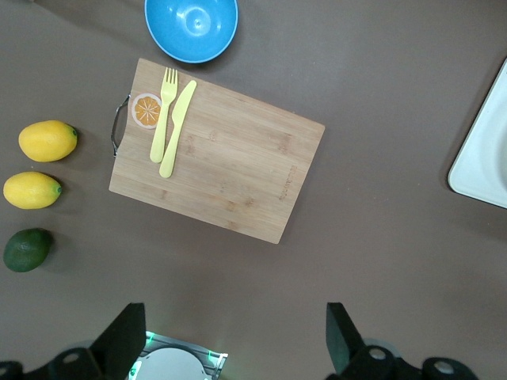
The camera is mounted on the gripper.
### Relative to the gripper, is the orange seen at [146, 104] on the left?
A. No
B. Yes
B

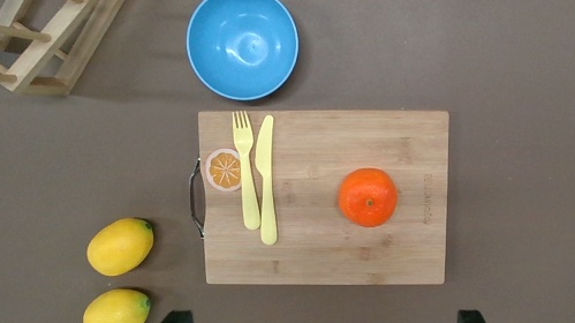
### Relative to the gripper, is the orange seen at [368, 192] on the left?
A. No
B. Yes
A

